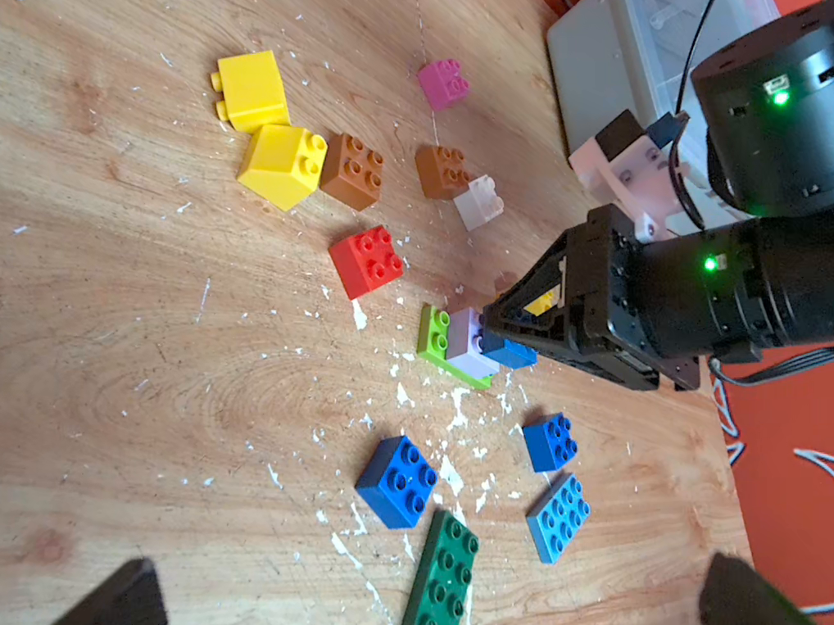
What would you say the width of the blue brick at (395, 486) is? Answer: roughly 3.6 cm
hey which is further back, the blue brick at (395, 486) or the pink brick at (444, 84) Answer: the pink brick
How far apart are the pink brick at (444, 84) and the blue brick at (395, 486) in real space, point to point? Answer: roughly 29.0 cm
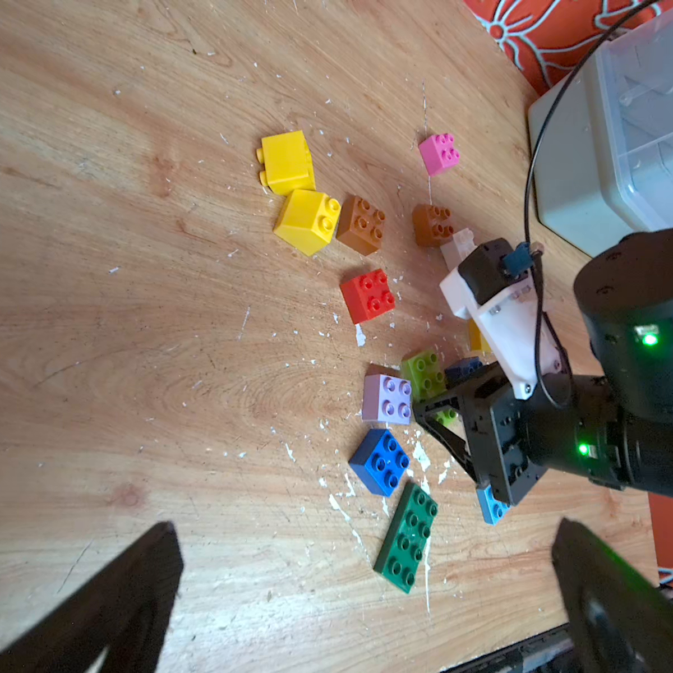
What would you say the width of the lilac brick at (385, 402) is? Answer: roughly 3.8 cm
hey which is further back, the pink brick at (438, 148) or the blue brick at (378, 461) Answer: the pink brick
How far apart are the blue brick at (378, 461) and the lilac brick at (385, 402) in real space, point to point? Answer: roughly 3.9 cm
